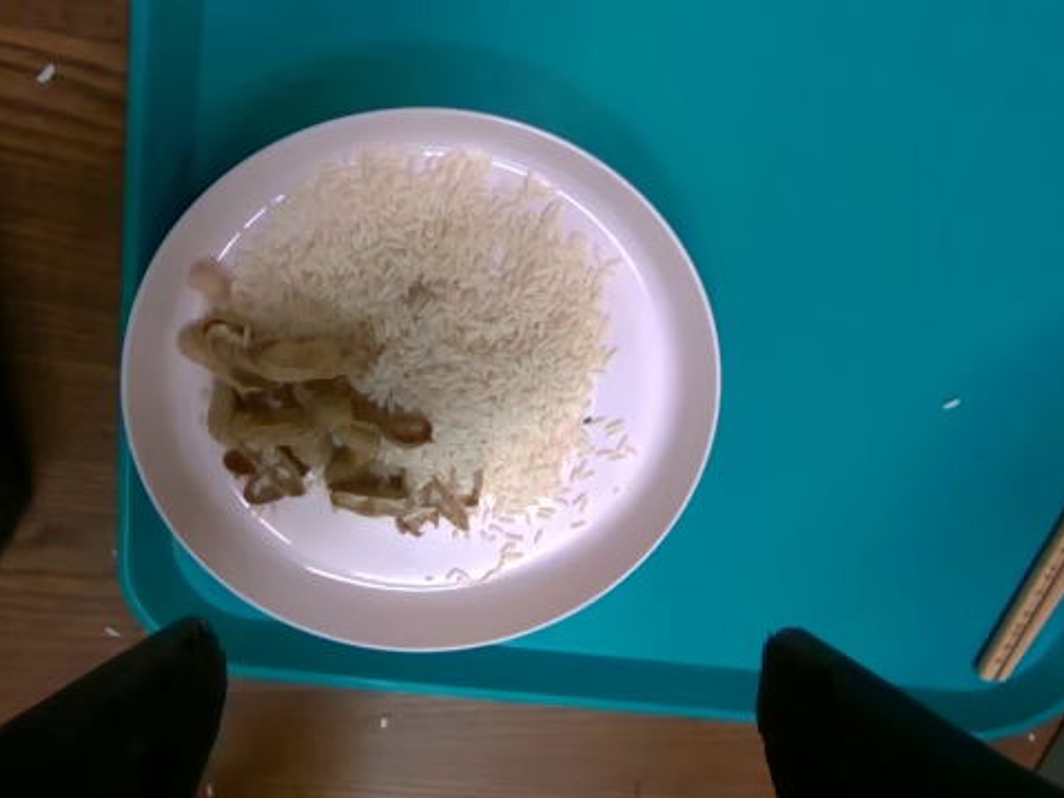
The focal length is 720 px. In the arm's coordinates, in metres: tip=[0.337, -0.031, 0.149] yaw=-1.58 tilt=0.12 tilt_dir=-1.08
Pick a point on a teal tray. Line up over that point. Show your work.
Teal tray: at (894, 200)
Spot straight below the gripper: (444, 340)
Gap right in the picture: about 0.148 m
Gap up in the picture: about 0.039 m
Picture right, in the arm's axes = (cos(yaw), sin(yaw)) = (cos(-1.58), sin(-1.58)) = (-0.009, -1.000)
Picture up, in the arm's axes = (-sin(yaw), cos(yaw)) = (1.000, -0.009)
Move = gap right * picture right + gap up * picture up = 0.148 * (-0.009, -1.000) + 0.039 * (1.000, -0.009) = (0.038, -0.148) m
Goal = tip + move = (0.337, -0.031) + (0.038, -0.148) = (0.375, -0.179) m
Length of the move = sqrt(0.038^2 + (-0.148)^2) = 0.153 m
Lined up before moving (within 0.02 m)? 0.153 >= 0.02, so no
